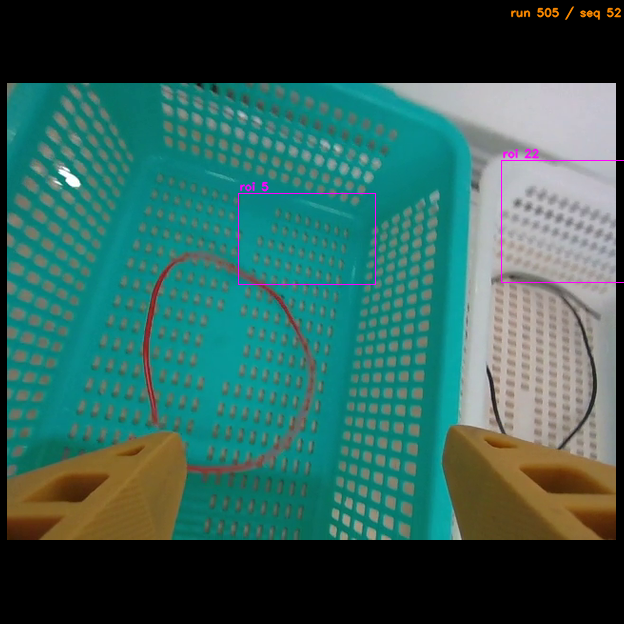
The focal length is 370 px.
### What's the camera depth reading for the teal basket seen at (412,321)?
24.3 cm

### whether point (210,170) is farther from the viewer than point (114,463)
Yes

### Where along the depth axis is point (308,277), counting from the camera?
30.9 cm

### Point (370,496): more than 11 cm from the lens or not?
Yes

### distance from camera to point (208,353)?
27.3 cm

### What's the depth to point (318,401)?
28.6 cm

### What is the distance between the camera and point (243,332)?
28.3 cm

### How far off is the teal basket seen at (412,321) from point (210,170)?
20.2 cm

